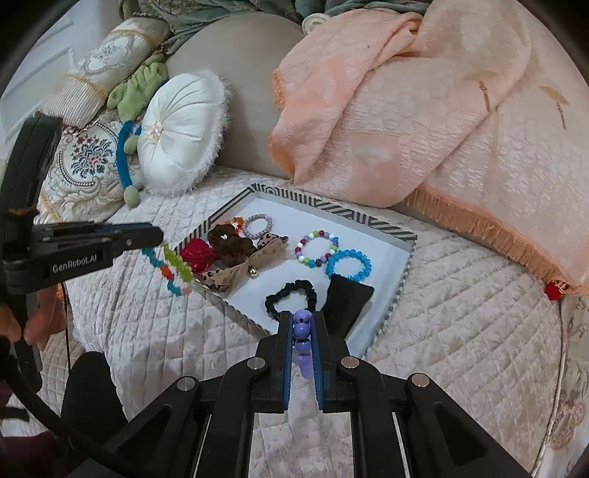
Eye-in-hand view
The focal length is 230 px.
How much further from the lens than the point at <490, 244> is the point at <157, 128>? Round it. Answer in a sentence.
Taking the point at <490, 244> as the reference, the point at <157, 128> is farther away by 17 centimeters.
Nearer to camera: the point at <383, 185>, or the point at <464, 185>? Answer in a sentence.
Between the point at <464, 185> and the point at <383, 185>, the nearer to the camera turns out to be the point at <464, 185>.
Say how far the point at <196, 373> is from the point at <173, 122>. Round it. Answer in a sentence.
The vector from the point at <196, 373> to the point at <173, 122> has a length of 56 centimeters.
